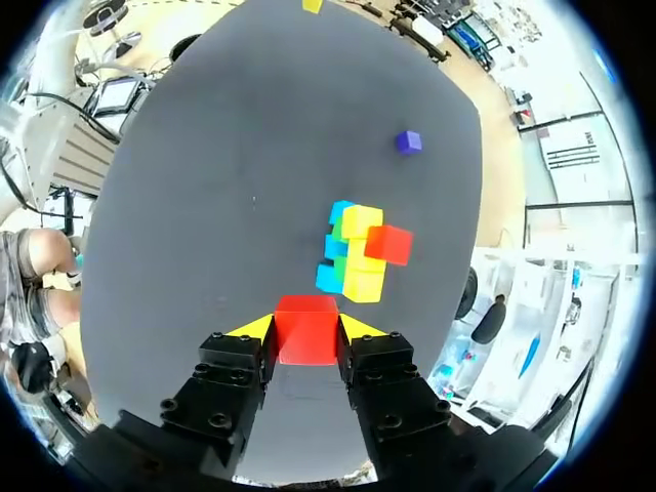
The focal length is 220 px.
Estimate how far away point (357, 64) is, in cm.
29.3
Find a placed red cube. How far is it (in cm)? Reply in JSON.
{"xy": [388, 245], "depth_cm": 17.5}
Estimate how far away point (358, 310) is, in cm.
29.5
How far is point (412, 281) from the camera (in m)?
0.32
